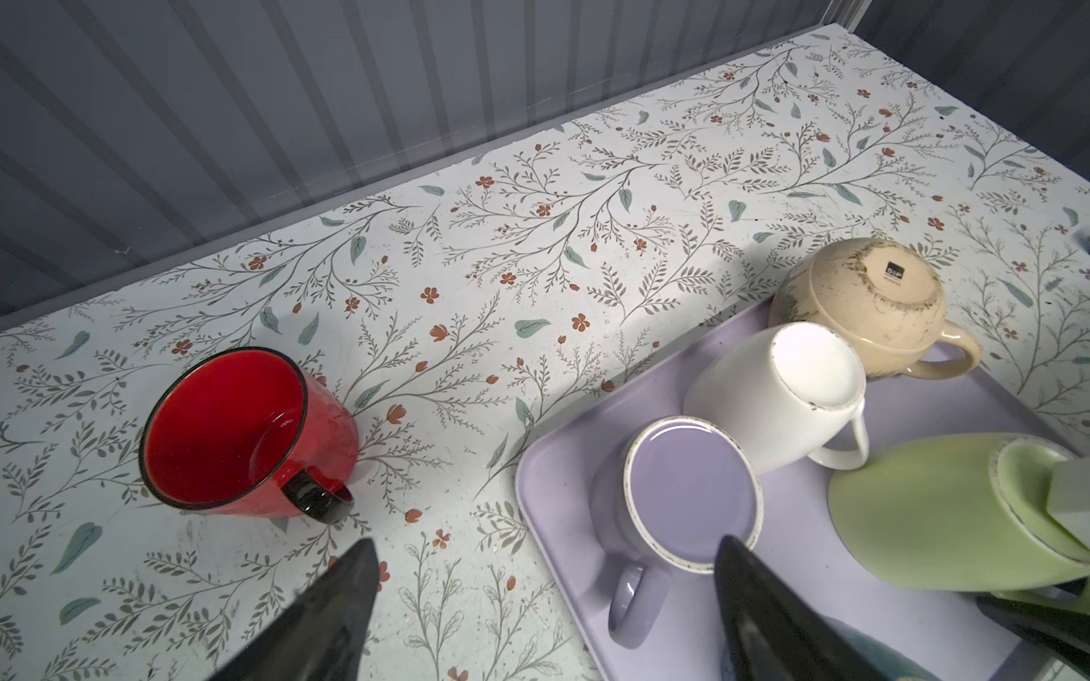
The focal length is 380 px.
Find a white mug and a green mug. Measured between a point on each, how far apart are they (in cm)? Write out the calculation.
White mug: at (781, 391), depth ≈ 21.1 cm
Green mug: at (940, 518), depth ≈ 20.9 cm
Difference across the image ≈ 10.8 cm
Depth difference = 21.1 − 20.9 = 0.2 cm
Distance = √(difference across the image² + depth difference²) = √(10.8² + 0.2²) = 10.8 cm
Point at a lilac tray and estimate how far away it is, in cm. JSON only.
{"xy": [933, 625], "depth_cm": 24.8}
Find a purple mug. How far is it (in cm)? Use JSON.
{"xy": [675, 495], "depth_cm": 20.1}
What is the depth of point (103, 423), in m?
0.30
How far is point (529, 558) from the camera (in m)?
0.26
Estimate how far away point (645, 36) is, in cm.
48.2
